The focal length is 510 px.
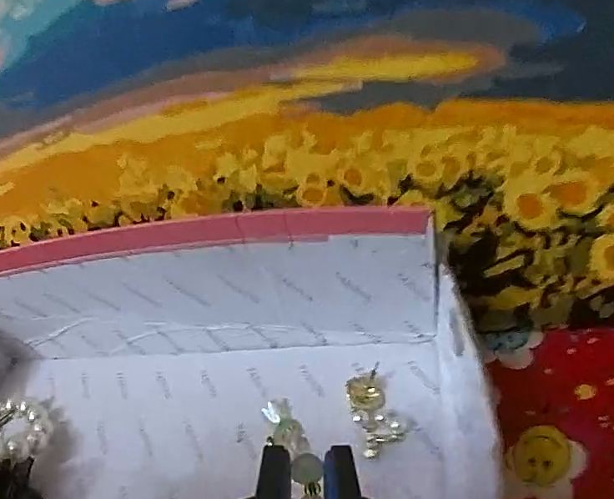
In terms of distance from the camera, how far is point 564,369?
0.707 feet

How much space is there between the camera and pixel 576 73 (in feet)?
0.569

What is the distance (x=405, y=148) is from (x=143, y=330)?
16.6 cm

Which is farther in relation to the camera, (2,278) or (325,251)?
(2,278)

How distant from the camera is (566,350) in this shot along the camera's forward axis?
224 mm

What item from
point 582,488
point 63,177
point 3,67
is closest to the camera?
point 582,488

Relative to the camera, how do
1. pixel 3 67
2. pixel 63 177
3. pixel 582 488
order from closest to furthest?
pixel 582 488 → pixel 3 67 → pixel 63 177

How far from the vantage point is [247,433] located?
0.722ft

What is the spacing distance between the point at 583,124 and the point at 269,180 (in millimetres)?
134

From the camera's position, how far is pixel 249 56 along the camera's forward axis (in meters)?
0.189

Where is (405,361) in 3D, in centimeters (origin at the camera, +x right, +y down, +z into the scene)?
(4.7, 5.3, 23.6)

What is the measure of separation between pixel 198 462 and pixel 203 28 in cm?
18.4

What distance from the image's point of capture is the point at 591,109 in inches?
7.06

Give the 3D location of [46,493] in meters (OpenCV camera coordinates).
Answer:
(-0.131, 0.116, 0.209)

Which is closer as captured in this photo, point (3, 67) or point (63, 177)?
point (3, 67)

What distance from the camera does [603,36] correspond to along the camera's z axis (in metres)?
0.163

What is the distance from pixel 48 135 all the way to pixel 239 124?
0.304 ft

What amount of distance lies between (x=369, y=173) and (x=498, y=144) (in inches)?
2.14

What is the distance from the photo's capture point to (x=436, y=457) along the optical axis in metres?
0.191

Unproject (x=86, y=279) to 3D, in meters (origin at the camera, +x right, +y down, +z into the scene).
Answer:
(-0.111, 0.012, 0.241)

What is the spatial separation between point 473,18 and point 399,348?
0.154m

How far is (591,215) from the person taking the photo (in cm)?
20.3
